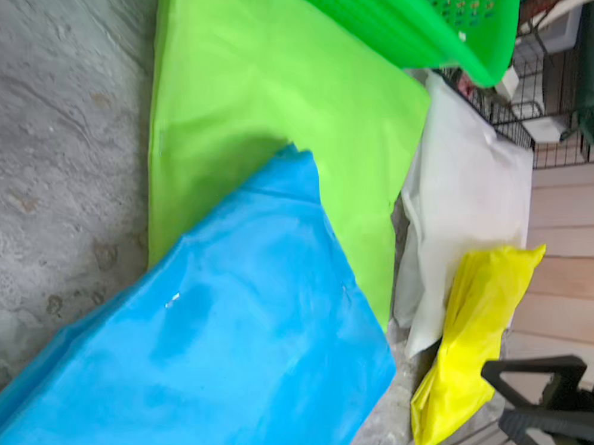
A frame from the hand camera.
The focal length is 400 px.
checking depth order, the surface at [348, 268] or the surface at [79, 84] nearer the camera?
the surface at [79, 84]
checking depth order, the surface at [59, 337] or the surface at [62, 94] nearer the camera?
the surface at [59, 337]
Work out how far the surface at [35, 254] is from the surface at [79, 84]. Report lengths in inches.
3 inches
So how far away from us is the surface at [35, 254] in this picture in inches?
7 inches
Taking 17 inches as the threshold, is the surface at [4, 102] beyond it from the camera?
no
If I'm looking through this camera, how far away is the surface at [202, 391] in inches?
8 inches
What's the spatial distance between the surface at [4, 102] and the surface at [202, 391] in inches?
6 inches
